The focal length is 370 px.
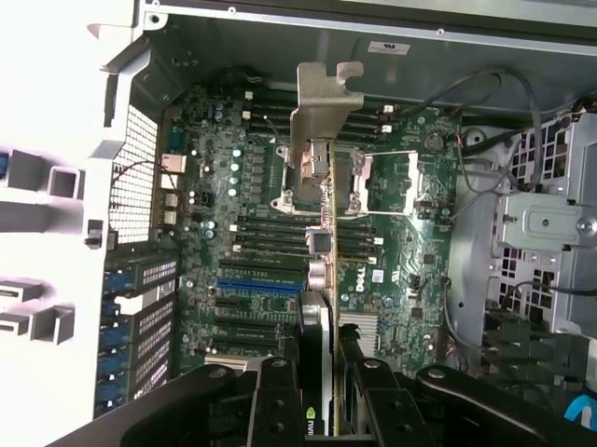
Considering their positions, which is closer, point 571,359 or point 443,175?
point 571,359

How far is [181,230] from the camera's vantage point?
1.256 feet

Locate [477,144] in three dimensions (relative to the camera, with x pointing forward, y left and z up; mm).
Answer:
(403, -198, 92)

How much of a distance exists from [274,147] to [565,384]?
345mm

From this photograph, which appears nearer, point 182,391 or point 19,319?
point 182,391

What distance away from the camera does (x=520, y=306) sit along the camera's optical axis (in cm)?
36.2

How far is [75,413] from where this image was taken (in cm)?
23.8

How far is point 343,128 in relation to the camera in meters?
0.385

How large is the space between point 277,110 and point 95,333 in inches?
10.48

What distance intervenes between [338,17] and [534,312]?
31.0cm

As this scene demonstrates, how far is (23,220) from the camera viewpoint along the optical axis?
1.204ft

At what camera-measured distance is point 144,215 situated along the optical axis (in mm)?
336

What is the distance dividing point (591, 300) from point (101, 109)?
42.2 cm

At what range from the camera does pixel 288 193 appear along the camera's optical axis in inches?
15.13

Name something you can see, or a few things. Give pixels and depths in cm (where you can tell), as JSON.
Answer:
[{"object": "gpu", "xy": [322, 270]}, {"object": "motherboard", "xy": [234, 224], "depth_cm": 38.2}]

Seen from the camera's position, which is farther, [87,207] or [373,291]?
[373,291]

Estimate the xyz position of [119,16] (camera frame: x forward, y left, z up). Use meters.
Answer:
(0.236, 0.116, 0.138)

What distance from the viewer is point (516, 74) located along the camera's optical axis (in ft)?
0.961
